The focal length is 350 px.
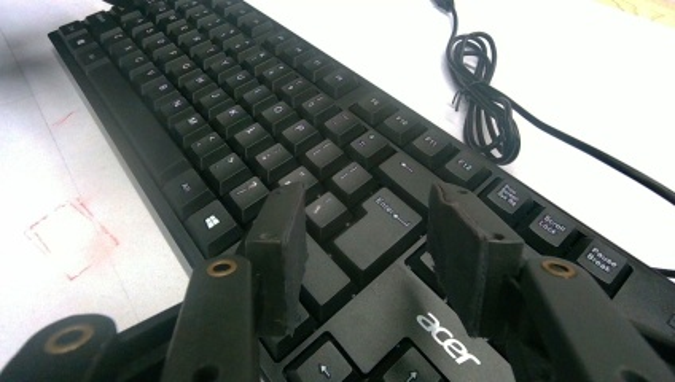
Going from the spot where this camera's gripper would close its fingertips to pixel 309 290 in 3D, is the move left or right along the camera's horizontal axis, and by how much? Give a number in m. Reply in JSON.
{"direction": "left", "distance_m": 0.019}

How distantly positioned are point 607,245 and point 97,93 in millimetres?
263

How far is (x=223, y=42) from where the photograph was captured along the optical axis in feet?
0.722

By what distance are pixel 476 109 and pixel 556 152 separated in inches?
1.89

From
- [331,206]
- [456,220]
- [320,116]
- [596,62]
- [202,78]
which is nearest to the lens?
[456,220]

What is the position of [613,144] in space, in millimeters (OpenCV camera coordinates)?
(153, -26, 190)

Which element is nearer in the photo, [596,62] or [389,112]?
[389,112]

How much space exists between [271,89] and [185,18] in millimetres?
111

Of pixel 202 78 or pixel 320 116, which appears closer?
pixel 320 116

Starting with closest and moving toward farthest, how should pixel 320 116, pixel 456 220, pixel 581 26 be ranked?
1. pixel 456 220
2. pixel 320 116
3. pixel 581 26

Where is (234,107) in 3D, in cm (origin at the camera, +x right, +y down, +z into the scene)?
(-5.3, -4.3, 18.1)

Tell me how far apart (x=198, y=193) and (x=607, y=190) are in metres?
0.196

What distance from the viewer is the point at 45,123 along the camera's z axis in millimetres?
209

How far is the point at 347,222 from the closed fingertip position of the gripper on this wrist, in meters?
0.031

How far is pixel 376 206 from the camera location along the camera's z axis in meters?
0.141

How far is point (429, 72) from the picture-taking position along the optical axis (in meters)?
0.232

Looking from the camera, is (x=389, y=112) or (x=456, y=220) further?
(x=389, y=112)

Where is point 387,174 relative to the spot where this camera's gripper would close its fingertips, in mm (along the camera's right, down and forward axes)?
(13, -14, 38)

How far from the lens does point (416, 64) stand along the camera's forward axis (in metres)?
0.238

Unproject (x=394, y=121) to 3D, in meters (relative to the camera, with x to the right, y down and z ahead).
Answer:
(0.028, -0.034, 0.169)

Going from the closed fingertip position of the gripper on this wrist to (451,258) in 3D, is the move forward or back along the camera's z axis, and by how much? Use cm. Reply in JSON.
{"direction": "back", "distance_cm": 2.6}

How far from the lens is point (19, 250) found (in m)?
0.157

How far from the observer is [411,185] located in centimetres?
14.7

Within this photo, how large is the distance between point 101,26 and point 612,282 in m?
0.325

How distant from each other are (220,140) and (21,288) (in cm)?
10.4

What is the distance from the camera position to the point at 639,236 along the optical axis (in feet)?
0.510

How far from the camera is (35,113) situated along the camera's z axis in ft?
0.704
